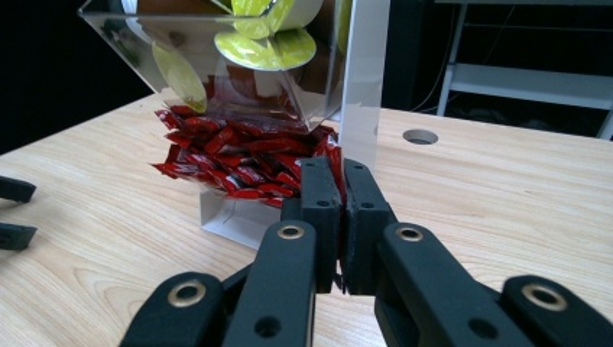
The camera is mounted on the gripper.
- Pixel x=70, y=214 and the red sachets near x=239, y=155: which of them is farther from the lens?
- Pixel x=70, y=214
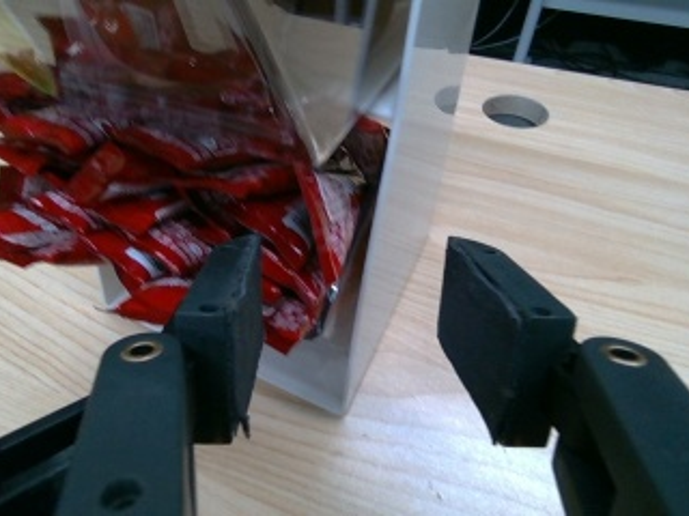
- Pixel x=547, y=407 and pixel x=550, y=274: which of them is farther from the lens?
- Pixel x=550, y=274
